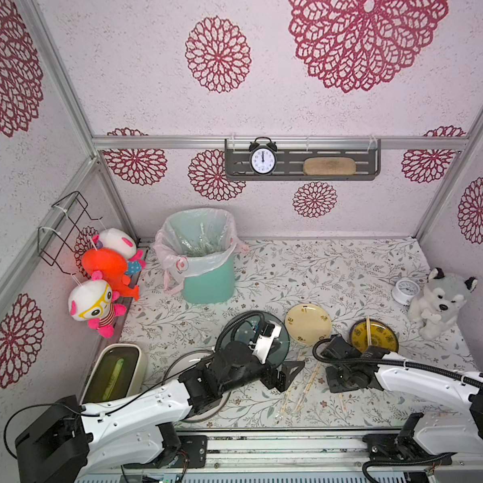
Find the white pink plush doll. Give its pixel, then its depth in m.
(136, 262), 1.064 m
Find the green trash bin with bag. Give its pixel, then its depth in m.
(195, 252), 1.015 m
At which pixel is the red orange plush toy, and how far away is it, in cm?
(102, 259), 90.8 cm
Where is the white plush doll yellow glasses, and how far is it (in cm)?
(93, 301), 80.5 cm
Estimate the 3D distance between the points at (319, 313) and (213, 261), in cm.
40.7
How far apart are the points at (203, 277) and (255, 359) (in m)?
0.293
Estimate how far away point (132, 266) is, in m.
1.052
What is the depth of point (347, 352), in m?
0.689
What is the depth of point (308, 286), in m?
1.092
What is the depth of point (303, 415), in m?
0.812
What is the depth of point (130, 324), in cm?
99.2
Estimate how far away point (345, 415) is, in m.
0.817
